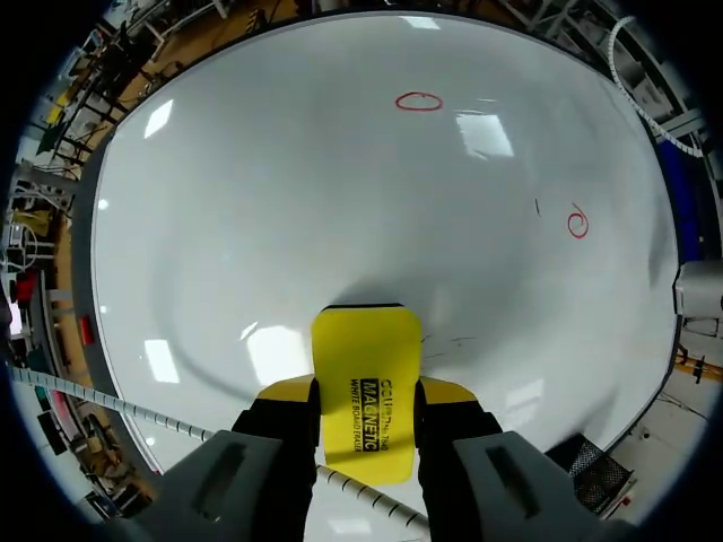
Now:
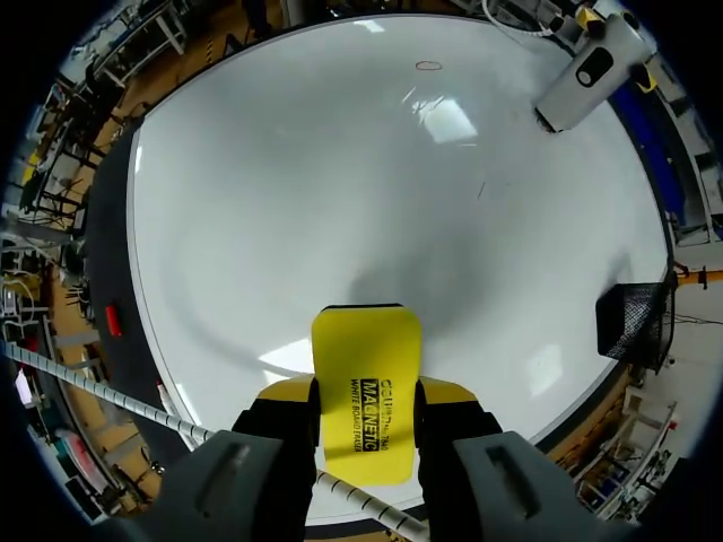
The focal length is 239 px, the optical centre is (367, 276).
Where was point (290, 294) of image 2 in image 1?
[194, 393]
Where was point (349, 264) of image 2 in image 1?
[237, 392]
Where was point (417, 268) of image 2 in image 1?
hidden
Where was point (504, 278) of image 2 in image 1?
hidden
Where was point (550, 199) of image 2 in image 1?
[530, 356]
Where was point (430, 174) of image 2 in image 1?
hidden
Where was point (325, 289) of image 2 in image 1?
[219, 403]
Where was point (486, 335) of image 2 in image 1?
hidden
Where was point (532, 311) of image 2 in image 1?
hidden
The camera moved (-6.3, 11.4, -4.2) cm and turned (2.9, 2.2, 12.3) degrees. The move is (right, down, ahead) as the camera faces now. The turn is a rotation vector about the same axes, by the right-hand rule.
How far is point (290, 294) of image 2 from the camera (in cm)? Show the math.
In image 1: (194, 393)
Lens distortion: too large to triangulate
Estimated depth ≈ 16.6 cm
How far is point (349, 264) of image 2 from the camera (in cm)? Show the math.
In image 1: (237, 392)
Lens distortion: too large to triangulate
Estimated depth ≈ 16.8 cm
